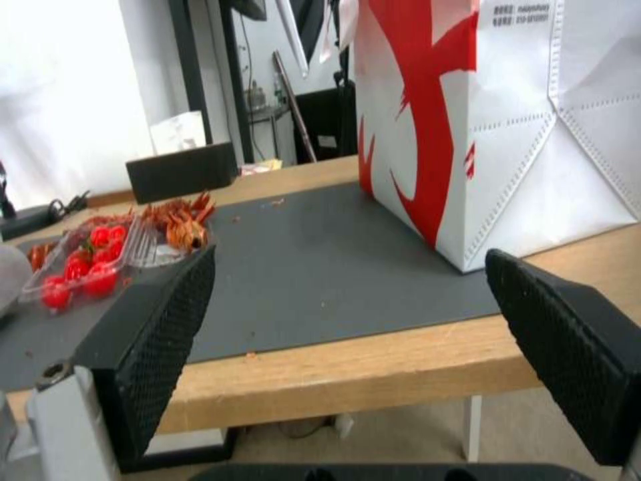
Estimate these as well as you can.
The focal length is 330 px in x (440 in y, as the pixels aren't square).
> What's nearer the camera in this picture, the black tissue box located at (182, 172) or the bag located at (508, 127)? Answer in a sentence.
The bag is nearer.
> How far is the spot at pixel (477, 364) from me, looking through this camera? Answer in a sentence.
The spot at pixel (477, 364) sits about 197 millimeters away.
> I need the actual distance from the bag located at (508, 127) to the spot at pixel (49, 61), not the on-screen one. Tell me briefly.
Around 1002 millimeters.
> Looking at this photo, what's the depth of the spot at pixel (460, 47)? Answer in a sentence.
That's 246 millimeters.
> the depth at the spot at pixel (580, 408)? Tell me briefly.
Close to 79 millimeters.
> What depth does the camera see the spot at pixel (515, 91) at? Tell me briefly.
Maybe 253 millimeters.
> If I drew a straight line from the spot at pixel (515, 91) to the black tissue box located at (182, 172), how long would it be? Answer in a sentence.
My estimate is 684 millimeters.
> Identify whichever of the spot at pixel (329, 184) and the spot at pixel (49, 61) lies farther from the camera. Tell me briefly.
the spot at pixel (49, 61)
